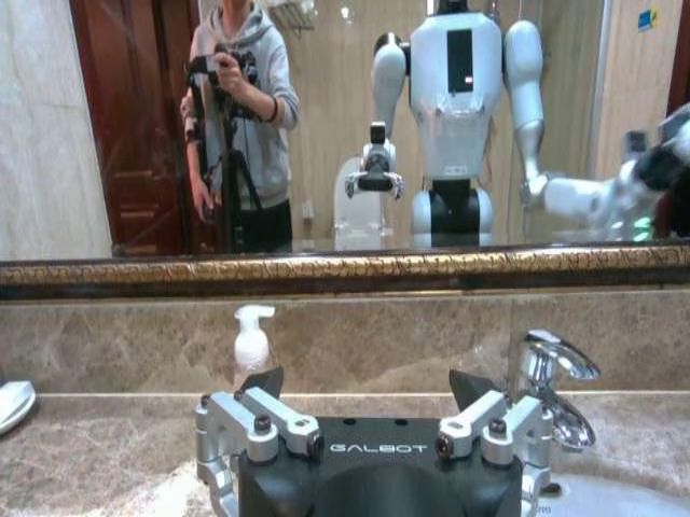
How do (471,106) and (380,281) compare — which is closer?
(380,281)

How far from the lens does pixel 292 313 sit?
0.536 meters

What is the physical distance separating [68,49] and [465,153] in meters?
1.212

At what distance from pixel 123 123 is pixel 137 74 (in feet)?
0.642

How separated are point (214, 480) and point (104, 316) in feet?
1.728

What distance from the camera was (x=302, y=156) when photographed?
281.7 centimetres

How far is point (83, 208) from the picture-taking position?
1075 millimetres

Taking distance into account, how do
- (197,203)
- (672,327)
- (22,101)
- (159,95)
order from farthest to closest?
(159,95)
(197,203)
(22,101)
(672,327)

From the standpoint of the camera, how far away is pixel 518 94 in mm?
1091

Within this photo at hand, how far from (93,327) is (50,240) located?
59.1 centimetres

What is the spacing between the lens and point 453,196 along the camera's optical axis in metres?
1.099

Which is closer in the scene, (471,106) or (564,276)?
(564,276)

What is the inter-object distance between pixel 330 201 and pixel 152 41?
1472 millimetres

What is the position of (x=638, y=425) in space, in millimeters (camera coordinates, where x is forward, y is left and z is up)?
(465, -387, -165)

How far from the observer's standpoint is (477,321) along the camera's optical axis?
0.513 m

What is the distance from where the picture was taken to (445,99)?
3.397ft

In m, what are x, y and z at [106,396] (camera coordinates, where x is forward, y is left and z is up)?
(0.583, 0.409, -0.170)

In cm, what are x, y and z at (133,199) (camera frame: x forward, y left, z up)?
(182.0, 113.5, 24.5)

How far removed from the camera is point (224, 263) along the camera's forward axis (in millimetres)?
526

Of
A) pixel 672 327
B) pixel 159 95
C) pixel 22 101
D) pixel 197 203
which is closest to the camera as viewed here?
pixel 672 327

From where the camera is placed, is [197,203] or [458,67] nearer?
[458,67]

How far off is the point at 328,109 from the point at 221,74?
157.7cm

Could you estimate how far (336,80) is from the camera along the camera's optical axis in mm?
2743
